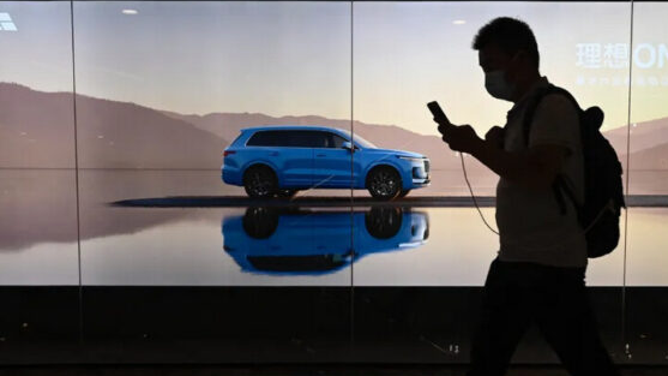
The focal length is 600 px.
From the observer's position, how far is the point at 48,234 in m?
3.53

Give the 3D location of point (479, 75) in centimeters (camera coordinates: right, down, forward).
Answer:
(82, -64, 346)

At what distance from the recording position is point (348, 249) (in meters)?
3.59

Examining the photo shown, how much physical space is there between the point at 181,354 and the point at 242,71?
5.61 feet

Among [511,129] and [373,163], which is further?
[373,163]

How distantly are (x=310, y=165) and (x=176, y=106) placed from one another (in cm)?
83

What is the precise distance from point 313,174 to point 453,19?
1.19m

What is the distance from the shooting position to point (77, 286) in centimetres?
356

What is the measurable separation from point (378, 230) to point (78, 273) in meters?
1.80

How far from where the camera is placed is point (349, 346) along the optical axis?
363cm

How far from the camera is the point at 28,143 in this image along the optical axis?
11.5ft

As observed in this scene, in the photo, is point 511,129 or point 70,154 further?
point 70,154

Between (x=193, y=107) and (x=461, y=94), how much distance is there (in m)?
1.53

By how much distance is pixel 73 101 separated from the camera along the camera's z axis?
3.47 m

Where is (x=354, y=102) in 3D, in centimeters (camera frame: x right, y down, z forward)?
(12, -49, 349)

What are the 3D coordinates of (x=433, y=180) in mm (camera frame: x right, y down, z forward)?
(578, -40, 3507)

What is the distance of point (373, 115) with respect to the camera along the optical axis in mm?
3490

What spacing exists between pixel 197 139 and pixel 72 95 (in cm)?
75

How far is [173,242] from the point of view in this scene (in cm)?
354

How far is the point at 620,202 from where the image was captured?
1970mm
